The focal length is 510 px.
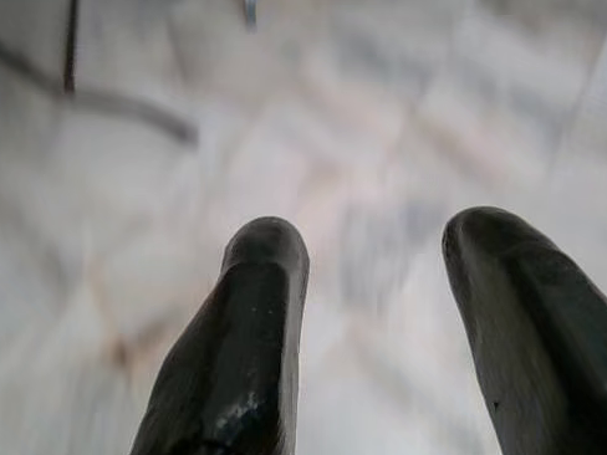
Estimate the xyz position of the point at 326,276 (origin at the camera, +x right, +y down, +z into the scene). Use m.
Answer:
(0.037, 0.080, 0.816)

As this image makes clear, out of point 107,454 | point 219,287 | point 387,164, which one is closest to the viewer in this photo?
point 219,287

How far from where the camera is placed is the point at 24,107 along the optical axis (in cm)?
96.1

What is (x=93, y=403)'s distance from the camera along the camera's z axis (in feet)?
2.395

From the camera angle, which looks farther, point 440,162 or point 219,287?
point 440,162

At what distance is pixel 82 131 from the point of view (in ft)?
3.074

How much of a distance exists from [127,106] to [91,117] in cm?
7.1

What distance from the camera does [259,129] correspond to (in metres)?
0.955

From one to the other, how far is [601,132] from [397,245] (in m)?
0.504

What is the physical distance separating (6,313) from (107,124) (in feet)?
1.256

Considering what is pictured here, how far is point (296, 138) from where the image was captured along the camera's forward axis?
0.948 m

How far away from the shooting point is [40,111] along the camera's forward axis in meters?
0.959

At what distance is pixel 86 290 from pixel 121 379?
6.40 inches

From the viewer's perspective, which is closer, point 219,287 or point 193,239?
point 219,287

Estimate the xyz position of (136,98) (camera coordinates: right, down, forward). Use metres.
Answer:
(-0.332, -0.256, 0.983)

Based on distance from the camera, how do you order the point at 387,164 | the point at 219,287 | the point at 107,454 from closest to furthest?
the point at 219,287
the point at 107,454
the point at 387,164

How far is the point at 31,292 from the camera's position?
0.810m

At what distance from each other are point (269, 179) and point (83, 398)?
1.517ft

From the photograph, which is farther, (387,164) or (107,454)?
(387,164)

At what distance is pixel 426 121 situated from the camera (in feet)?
3.227

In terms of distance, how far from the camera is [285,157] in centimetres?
92.4

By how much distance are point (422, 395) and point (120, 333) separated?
471mm

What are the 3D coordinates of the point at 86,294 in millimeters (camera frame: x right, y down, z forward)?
(-353, 108, 805)
